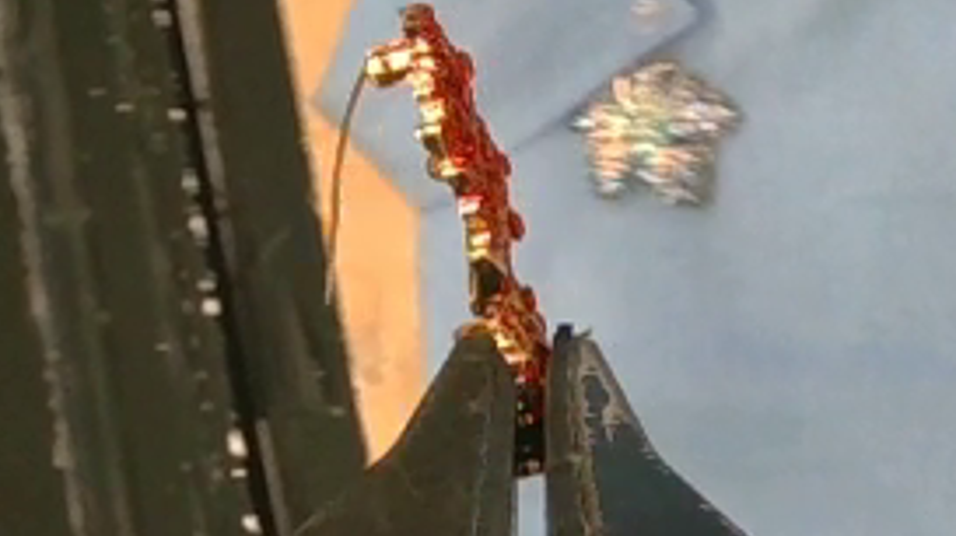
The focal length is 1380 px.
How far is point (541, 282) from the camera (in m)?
0.368
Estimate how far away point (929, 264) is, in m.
0.329
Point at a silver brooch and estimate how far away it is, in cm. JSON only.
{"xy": [653, 127], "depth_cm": 35.7}
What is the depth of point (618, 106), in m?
0.360
